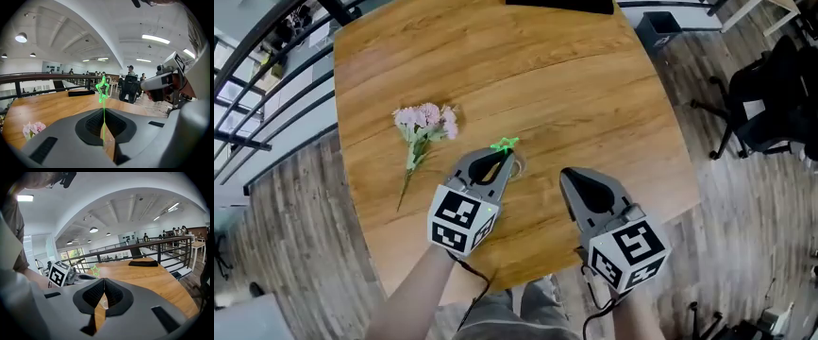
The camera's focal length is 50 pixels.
Which is nearer to the camera, would you say: pixel 128,81 or pixel 97,50? Answer: pixel 128,81
Give me the depth of pixel 145,97. Report lengths in metres. Answer: 2.96
What's the distance to pixel 135,82 from the camera position, in metres? Answer: 1.10
Distance of pixel 106,72 from camera < 10 m? Yes or no? Answer: Yes
Tell me the distance from the viewpoint to pixel 90,68. Report lengths in metres. Answer: 5.28
Can you estimate how far pixel 96,52 is from pixel 97,50, in metres? Answer: 0.50
